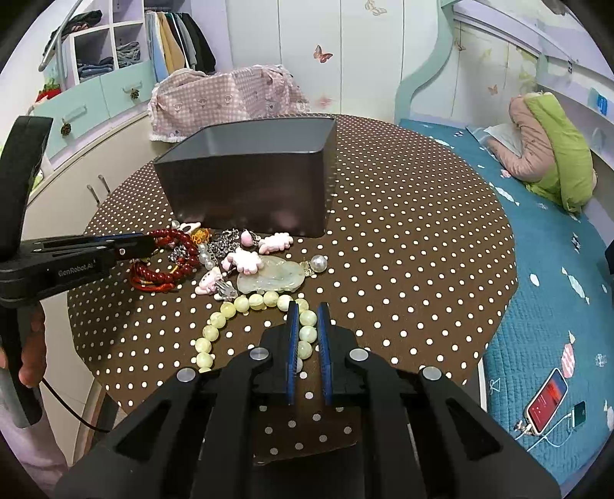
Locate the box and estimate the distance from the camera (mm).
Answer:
(253,188), 158 mm

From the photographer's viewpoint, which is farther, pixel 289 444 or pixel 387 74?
pixel 387 74

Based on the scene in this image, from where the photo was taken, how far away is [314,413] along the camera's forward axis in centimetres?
9.3

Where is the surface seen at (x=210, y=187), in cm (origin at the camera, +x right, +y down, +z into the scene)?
(-7.2, -4.7, 16.3)

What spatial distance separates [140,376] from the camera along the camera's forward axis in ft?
0.336

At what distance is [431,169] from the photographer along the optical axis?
255 millimetres

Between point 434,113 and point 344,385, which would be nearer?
point 344,385

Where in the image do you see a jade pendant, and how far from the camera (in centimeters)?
[276, 275], 14.3 centimeters

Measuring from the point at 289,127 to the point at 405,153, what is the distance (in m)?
0.186

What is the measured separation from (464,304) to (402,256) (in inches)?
2.22

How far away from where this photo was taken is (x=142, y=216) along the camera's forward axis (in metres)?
0.225

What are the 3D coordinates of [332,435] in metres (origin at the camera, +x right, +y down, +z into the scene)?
(0.012, 0.085, 0.084)

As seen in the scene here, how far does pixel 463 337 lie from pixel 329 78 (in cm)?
161.8

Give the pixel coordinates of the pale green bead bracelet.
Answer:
(238, 307)

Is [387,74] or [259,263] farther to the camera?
[387,74]

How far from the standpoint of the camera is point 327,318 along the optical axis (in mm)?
104

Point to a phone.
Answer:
[547,399]

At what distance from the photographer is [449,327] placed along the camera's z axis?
0.380 feet

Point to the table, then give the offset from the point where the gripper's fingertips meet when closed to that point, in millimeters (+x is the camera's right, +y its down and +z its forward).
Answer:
[403,230], offset (76, -51, 48)

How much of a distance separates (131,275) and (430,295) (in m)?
0.219

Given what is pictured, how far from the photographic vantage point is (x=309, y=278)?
151 millimetres

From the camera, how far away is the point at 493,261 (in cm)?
14.5

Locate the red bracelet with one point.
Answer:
(180,246)
